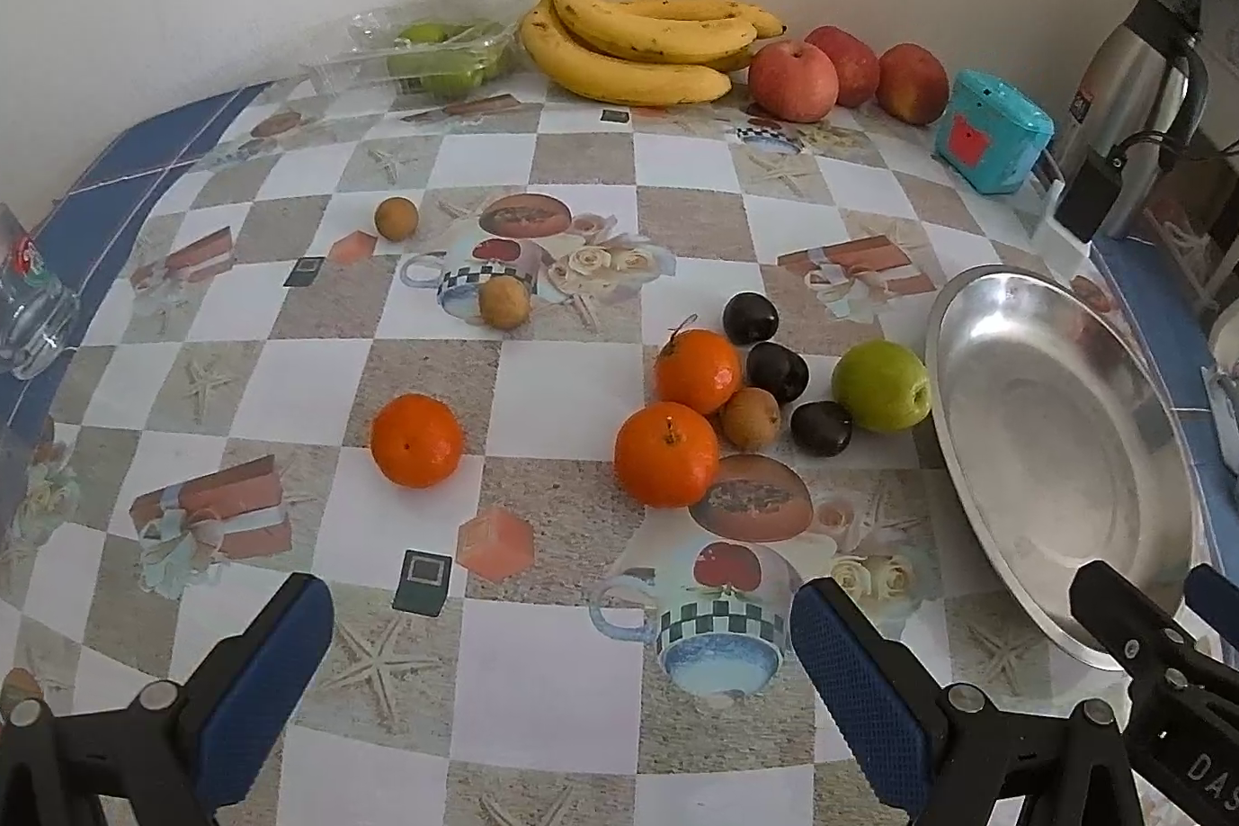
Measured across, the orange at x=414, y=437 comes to 0.035m.
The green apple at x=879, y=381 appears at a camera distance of 0.194m.
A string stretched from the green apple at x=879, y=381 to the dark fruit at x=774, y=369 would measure 0.046m.
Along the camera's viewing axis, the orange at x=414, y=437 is 0.201m out.
